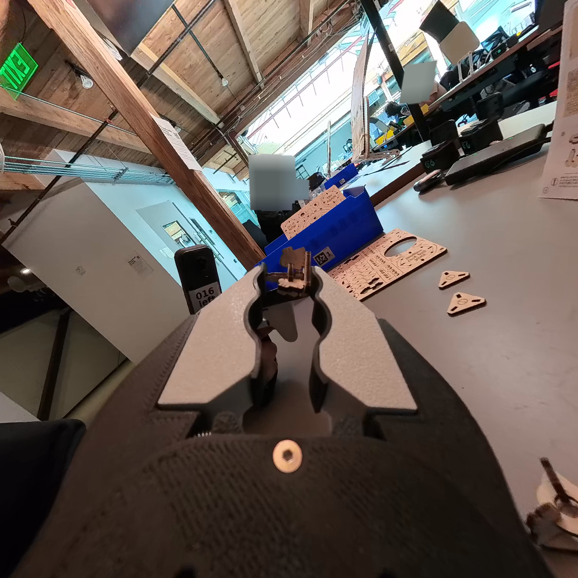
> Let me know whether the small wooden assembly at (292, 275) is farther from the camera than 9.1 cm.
Yes
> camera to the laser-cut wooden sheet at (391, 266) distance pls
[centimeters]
35.8 cm
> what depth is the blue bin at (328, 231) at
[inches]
19.6 in
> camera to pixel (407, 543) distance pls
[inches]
1.6 in
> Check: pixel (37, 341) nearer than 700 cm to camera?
Yes
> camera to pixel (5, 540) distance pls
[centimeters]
18.7 cm
